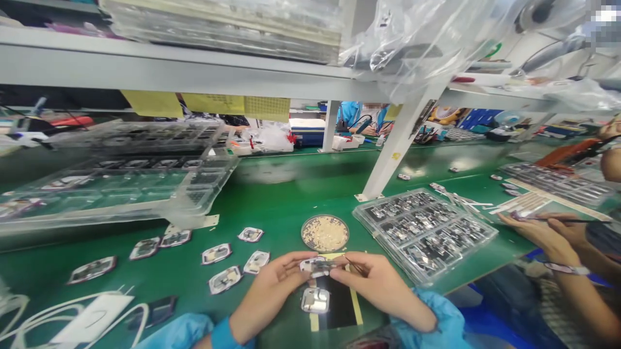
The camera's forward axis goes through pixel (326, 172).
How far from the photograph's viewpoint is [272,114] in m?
0.58

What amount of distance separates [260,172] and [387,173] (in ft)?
1.64

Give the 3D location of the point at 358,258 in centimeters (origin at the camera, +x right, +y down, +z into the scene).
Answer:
(5.2, 18.7, 24.8)

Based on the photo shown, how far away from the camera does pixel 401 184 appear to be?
2.065 ft

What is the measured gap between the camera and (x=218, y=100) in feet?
1.67

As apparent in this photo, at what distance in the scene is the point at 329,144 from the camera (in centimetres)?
77.7

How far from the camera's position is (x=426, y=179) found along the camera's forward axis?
67.5cm

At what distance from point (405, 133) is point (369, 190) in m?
0.24

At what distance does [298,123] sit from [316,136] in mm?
134

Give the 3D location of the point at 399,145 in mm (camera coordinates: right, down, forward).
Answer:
(165, -84, 342)

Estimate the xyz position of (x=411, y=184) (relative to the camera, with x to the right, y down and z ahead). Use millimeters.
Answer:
(361, 62, 640)

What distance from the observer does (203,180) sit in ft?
1.07

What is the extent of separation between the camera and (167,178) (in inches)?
12.57

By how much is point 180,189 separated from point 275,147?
0.49 meters

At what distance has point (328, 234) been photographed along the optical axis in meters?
0.37

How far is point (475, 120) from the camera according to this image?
4296 millimetres
